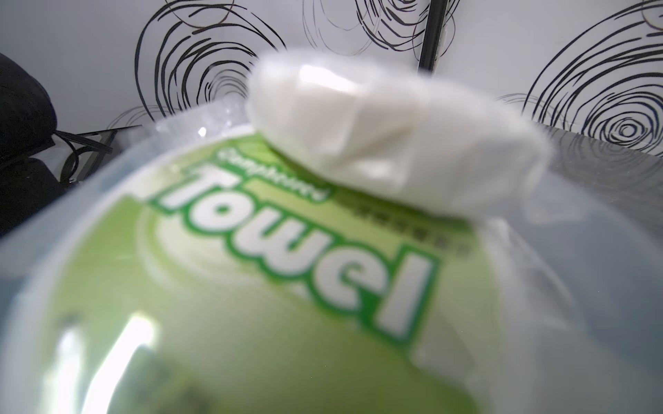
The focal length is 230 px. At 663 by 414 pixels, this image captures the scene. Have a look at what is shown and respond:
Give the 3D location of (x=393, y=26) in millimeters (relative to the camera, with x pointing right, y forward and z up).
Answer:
(174, 587, 426)

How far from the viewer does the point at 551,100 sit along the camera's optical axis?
469 millimetres

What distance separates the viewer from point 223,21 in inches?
17.08

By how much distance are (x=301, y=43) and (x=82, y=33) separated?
37.2 centimetres

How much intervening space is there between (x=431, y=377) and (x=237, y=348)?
0.182ft

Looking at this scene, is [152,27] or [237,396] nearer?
[237,396]

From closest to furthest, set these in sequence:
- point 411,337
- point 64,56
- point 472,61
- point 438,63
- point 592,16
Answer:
point 411,337
point 64,56
point 592,16
point 472,61
point 438,63

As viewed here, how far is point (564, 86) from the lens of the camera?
0.448 metres

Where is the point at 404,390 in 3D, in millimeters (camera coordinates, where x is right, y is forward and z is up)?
(28, 81, -60)

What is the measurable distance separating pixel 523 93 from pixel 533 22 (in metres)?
0.124

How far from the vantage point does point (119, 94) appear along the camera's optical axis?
420mm

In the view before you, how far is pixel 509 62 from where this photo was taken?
0.518m

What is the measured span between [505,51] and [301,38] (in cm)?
45.8

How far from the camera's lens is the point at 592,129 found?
1.403 feet

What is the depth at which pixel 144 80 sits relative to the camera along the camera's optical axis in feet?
1.392

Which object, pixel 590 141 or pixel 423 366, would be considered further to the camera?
pixel 590 141

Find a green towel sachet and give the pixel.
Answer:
(251, 286)

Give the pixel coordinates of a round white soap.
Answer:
[376, 118]

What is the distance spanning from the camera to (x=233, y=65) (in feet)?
1.557
